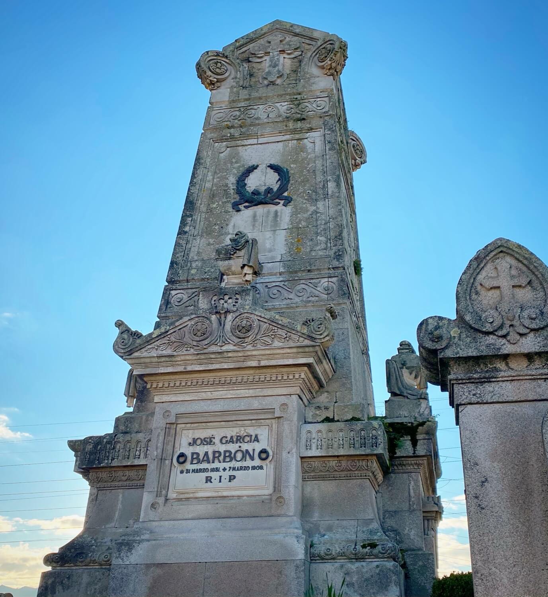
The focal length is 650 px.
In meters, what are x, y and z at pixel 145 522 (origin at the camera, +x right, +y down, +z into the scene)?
(-1.62, 2.83, 8.23)

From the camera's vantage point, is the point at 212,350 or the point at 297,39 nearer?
the point at 212,350

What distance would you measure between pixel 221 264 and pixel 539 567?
6.67 metres

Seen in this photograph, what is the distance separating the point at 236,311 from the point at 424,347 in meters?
4.39

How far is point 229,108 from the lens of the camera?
13.2 metres

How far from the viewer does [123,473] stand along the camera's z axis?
931 centimetres

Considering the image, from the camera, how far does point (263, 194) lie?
1169cm

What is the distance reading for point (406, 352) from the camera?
37.3ft

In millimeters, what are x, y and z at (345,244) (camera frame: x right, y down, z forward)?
(1199, -908, 10953)

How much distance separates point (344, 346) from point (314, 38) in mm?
7324

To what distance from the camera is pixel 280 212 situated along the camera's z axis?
37.5ft

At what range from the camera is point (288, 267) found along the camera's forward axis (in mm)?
10766

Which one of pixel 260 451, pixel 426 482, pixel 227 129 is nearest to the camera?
pixel 260 451

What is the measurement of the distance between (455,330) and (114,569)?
5.41 metres

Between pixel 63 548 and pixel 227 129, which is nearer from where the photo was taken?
pixel 63 548

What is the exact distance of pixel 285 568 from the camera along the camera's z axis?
293 inches

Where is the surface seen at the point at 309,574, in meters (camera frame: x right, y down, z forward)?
(0.42, 3.26, 7.69)

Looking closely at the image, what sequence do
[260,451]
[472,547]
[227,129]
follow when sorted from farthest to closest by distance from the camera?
1. [227,129]
2. [260,451]
3. [472,547]

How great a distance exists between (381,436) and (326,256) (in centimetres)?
343

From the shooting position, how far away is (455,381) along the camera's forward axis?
16.2ft

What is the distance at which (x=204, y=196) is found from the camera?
1200cm

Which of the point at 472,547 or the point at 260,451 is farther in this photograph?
the point at 260,451

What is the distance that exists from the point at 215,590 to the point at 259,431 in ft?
6.47
